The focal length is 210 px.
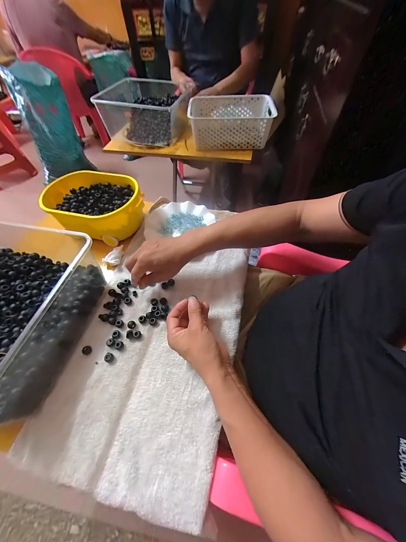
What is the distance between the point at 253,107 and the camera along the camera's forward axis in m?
0.84

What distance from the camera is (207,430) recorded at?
314 millimetres

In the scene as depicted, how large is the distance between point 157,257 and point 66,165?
5.007ft

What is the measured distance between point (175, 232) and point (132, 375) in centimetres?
33.6

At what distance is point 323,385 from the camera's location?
0.28m

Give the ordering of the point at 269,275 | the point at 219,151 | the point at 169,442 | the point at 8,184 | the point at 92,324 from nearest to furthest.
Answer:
1. the point at 169,442
2. the point at 92,324
3. the point at 269,275
4. the point at 219,151
5. the point at 8,184

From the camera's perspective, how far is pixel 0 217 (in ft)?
5.37

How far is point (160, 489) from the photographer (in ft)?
0.92

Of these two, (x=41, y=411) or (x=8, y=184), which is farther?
(x=8, y=184)

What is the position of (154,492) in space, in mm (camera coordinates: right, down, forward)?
(-67, 302, 280)

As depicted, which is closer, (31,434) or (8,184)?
(31,434)

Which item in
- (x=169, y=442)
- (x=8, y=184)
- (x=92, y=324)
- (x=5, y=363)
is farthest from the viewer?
(x=8, y=184)

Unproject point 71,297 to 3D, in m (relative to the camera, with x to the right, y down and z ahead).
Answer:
(-0.244, 0.050, 0.380)

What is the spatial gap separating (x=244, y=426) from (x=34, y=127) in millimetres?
1770

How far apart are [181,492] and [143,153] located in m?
0.98

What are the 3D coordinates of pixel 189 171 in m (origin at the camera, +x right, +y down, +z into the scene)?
(-0.093, -0.688, 1.426)

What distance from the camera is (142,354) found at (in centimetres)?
38.1

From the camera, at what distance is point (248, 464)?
25.8cm

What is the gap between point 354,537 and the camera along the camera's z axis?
0.21m

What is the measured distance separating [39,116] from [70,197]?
3.327ft

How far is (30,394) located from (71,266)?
0.672ft

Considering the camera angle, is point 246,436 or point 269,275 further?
point 269,275

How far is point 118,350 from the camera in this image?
1.269 ft
